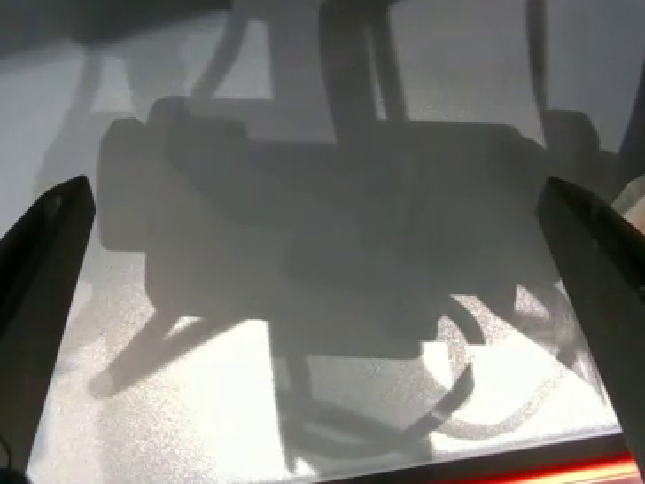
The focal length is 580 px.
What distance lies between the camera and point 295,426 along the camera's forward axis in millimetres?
164

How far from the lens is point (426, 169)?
0.502 feet

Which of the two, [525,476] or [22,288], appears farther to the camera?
[525,476]

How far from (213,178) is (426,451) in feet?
0.31

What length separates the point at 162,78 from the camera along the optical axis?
5.81 inches

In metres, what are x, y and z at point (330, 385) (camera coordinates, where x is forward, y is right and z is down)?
(0.162, 0.002, 0.039)

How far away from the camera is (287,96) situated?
14.9cm

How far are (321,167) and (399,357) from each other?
0.06 meters

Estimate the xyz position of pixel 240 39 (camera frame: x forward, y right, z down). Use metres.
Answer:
(0.146, -0.021, -0.051)

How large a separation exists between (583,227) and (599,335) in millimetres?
20

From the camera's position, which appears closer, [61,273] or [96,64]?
[61,273]

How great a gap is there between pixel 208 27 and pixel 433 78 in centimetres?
5.8

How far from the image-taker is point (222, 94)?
5.85 inches

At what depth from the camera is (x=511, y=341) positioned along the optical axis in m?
0.16

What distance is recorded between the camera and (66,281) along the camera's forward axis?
11.1cm

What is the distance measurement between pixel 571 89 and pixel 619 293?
0.07 m

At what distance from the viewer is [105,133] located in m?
0.15

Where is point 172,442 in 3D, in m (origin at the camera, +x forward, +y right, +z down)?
(0.166, -0.043, 0.057)

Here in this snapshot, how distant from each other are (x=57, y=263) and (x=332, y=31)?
0.09 meters

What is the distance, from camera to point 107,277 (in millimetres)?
156

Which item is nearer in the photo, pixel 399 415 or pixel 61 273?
pixel 61 273
